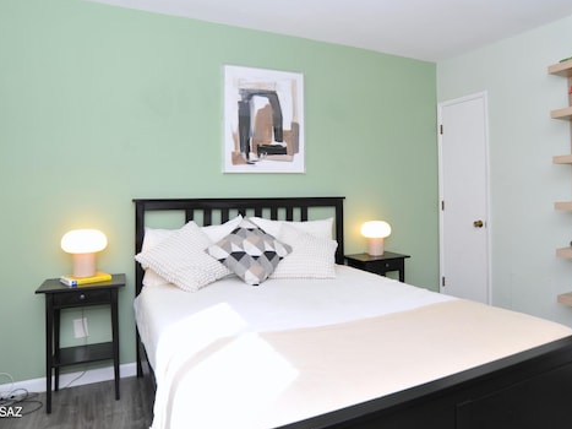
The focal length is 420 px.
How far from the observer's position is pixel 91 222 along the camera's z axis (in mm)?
3040

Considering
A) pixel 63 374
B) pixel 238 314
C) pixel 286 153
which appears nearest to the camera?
pixel 238 314

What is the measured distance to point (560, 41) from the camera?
304 centimetres

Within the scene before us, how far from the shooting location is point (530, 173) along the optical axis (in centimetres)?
329

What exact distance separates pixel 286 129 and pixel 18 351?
2448 millimetres

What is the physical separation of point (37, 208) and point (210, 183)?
1138mm

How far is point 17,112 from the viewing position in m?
2.91

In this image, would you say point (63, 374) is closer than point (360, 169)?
Yes

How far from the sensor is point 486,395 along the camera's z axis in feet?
4.17

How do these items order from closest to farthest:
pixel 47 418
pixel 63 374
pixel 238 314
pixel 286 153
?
pixel 238 314
pixel 47 418
pixel 63 374
pixel 286 153

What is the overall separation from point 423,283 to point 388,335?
267 centimetres

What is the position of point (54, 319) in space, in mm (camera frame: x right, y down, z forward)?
(-1460, 667, 2816)

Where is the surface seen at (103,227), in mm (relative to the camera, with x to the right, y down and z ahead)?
(-1264, 90, 3065)

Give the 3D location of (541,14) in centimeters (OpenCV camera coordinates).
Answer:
(192, -150, 297)

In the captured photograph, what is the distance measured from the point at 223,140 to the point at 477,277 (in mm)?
2592

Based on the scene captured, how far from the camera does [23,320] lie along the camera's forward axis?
9.61 ft

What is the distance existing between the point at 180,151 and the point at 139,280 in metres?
0.99

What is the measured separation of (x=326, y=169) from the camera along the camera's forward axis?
12.2ft

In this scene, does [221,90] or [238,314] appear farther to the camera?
[221,90]

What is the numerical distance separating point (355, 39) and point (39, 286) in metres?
3.07

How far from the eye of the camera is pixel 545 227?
3.18 m

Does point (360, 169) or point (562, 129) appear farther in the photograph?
point (360, 169)

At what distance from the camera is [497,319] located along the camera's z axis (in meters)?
1.78
